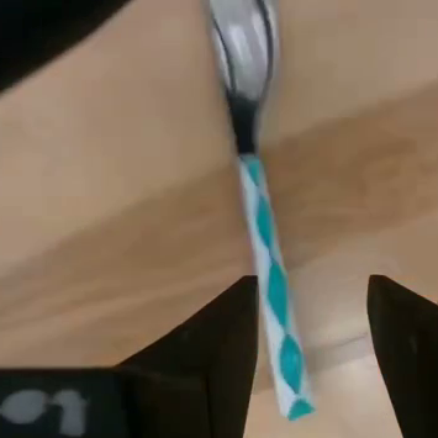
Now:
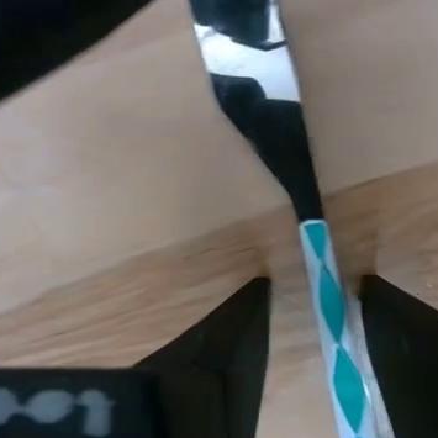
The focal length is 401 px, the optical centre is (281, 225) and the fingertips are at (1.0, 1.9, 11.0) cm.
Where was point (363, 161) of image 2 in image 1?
[317, 101]
